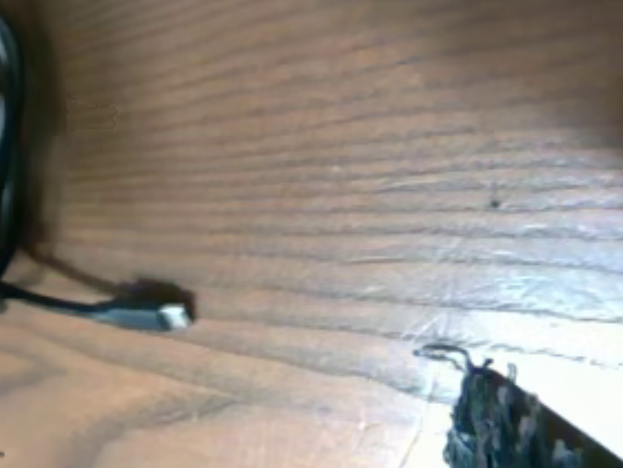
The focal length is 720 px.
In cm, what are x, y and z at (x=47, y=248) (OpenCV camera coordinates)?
(-8.8, 0.5, 23.1)

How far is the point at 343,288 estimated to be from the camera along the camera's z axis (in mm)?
173

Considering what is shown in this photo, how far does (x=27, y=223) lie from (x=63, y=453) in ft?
0.266

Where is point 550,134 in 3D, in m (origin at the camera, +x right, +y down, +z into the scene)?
(0.044, -0.019, 0.142)

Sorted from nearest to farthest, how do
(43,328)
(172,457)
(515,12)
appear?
(515,12) < (172,457) < (43,328)

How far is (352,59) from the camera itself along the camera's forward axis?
0.525ft

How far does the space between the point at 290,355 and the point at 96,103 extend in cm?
9.2

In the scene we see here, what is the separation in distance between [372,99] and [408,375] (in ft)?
0.203

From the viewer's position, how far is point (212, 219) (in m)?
0.191

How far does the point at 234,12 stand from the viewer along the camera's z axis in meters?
0.174

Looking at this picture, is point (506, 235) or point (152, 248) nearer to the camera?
point (506, 235)

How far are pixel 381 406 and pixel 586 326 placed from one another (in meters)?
0.050

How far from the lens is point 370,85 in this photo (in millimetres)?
159

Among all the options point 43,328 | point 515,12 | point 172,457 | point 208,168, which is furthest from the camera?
point 43,328

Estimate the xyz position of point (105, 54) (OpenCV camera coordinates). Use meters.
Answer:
(-0.060, -0.052, 0.201)

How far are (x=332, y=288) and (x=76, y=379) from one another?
0.356 feet

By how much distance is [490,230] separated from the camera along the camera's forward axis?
0.152 m

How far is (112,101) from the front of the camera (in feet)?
0.664

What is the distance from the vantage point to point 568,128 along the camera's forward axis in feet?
0.459

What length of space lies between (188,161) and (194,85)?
0.020m

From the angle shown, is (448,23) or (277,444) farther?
(277,444)

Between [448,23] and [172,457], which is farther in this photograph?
[172,457]

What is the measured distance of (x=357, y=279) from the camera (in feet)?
0.560
